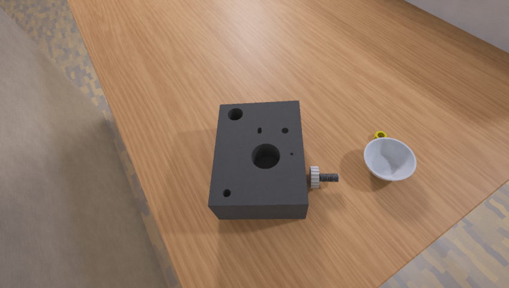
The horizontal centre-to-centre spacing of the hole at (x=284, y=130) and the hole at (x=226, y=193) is 14.3 cm.
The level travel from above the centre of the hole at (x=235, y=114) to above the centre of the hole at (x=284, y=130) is 9.7 cm.
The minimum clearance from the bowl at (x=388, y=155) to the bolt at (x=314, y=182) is 4.9 cm.
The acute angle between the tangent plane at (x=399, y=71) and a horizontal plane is 0°.
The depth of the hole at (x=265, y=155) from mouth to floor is 4.5 cm.
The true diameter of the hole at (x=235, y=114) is 2.8 cm.
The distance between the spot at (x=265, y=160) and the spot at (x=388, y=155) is 22.4 cm.
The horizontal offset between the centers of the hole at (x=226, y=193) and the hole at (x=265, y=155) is 8.5 cm.
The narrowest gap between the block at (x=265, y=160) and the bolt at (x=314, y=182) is 1.1 cm.
